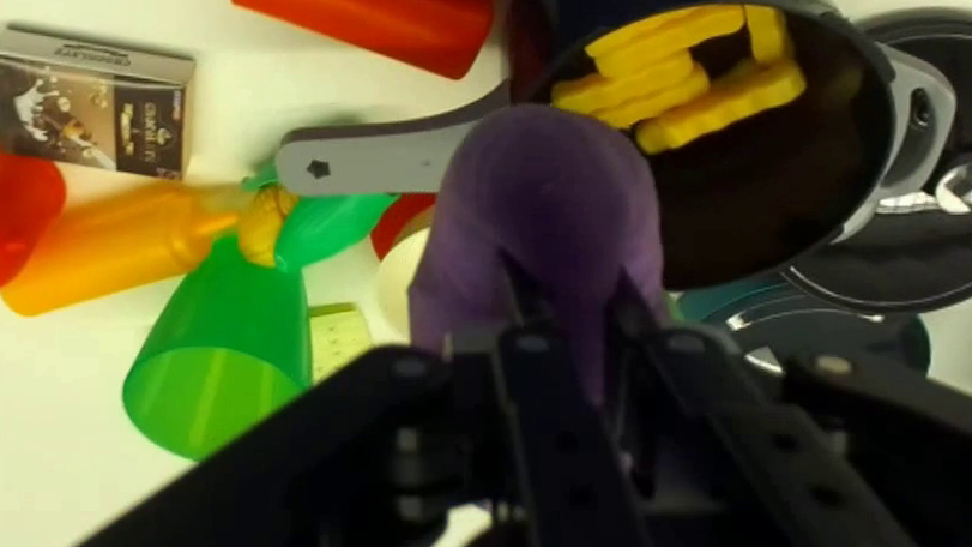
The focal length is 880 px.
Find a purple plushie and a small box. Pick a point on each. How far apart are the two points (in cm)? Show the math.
Purple plushie: pixel (556, 182), depth ≈ 16.2 cm
Small box: pixel (95, 106), depth ≈ 33.9 cm
Difference across the image ≈ 14.8 cm
Depth difference = 33.9 - 16.2 = 17.7 cm
Straight-line distance = √(difference across the image² + depth difference²) = √(14.8² + 17.7²) = 23.1 cm
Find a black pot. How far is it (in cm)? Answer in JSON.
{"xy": [777, 206], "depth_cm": 31.4}
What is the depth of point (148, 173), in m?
0.357
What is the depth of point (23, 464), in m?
0.513
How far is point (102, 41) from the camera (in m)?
0.344
